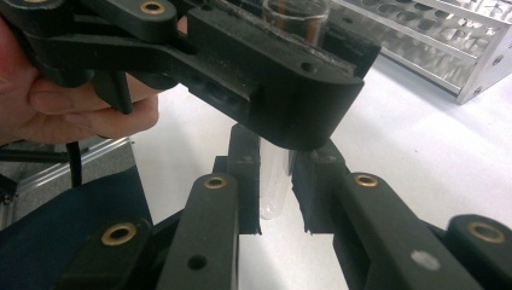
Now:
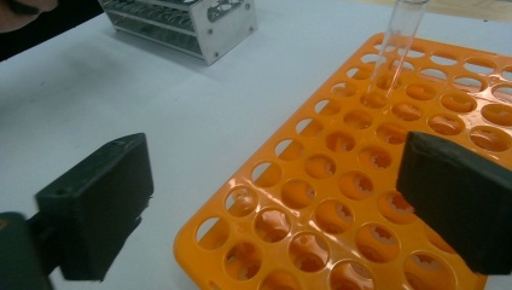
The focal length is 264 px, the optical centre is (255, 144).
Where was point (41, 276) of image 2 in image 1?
on the gripper
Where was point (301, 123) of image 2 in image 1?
out of view
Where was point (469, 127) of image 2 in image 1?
out of view
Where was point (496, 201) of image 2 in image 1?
on the gripper
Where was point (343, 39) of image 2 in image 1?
out of view
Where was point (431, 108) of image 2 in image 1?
out of view
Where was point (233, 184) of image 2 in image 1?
out of view
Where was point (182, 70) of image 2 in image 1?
[415, 100]
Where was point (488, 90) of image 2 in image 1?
out of view
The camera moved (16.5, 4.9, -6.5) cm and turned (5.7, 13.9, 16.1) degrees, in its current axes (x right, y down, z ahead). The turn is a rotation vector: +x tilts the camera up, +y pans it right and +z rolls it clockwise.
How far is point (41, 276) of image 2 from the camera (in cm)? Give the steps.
In image 1: it moves with the camera, so can't triangulate
Depth ~ 4.6 cm
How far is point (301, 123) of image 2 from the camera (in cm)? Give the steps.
In image 1: out of view, so can't triangulate
Depth ~ 18.3 cm
